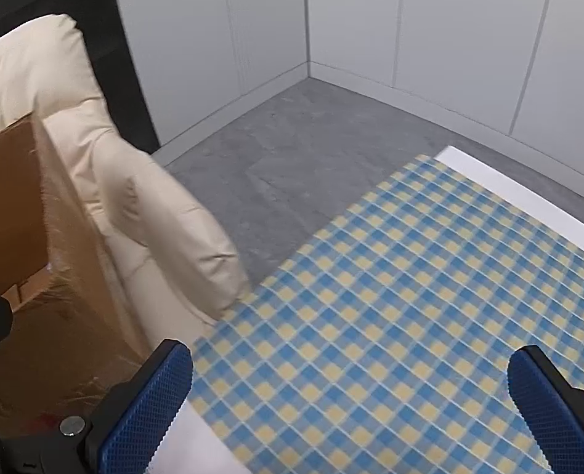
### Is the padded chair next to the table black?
No, it's cream-coloured.

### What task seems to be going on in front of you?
None is clear; the gripper is empty.

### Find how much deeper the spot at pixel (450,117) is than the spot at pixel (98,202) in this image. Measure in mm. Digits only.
692

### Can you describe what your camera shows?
My open gripper is over a table with a blue and yellow checked covering, with a cardboard box and a cream padded chair on the left and a grey floor and pale panels behind.

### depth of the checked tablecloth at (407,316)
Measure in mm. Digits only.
345

